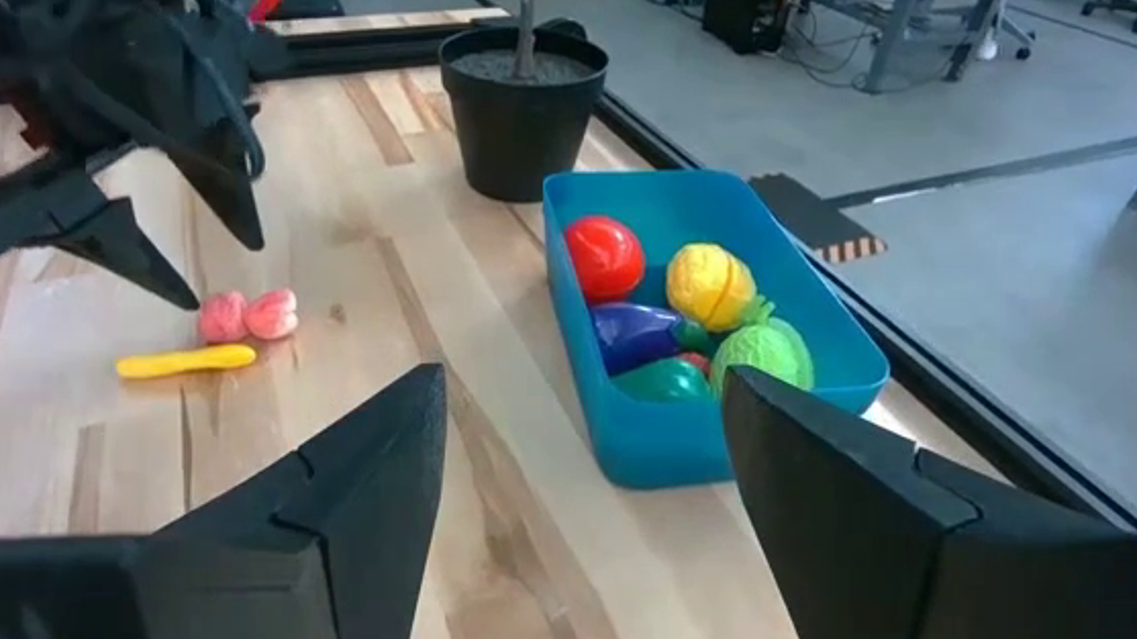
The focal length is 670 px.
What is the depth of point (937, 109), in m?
2.87
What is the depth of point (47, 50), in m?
0.26
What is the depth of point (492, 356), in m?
0.36
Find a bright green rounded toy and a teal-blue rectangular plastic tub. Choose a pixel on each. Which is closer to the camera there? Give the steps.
Bright green rounded toy: pixel (762, 346), depth ≈ 31.6 cm
Teal-blue rectangular plastic tub: pixel (658, 437), depth ≈ 27.6 cm
Comparison: 27.6 < 31.6
Closer: teal-blue rectangular plastic tub
